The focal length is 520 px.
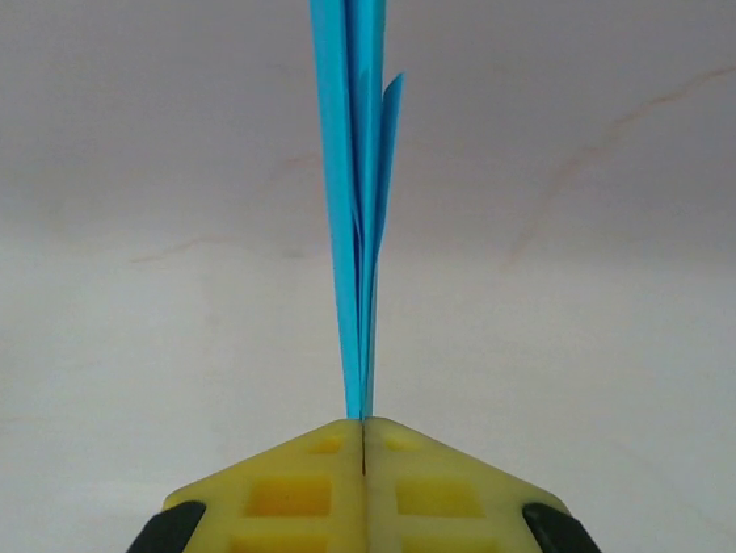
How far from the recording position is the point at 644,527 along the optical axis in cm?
22.4

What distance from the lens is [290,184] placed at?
0.735ft

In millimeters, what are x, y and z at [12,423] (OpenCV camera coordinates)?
(-159, 66, 226)

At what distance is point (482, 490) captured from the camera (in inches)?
2.70

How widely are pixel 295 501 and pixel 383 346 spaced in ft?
0.50

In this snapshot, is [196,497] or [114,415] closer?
[196,497]

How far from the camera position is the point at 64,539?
226mm

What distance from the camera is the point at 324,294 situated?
0.735ft

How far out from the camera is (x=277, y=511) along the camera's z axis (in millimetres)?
73

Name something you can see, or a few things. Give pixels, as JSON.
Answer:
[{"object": "narrow folded cyan-blue paper plane", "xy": [357, 145]}]

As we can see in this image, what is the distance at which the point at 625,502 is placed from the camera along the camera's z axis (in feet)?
0.73

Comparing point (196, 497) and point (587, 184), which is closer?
point (196, 497)

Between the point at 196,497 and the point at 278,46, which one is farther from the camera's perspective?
the point at 278,46

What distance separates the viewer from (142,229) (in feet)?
0.74

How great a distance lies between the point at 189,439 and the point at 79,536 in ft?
0.22

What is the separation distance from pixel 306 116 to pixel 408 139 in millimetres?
46

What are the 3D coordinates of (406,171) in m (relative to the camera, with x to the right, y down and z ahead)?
(0.016, -0.046, 0.224)

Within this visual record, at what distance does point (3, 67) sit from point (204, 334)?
5.97 inches
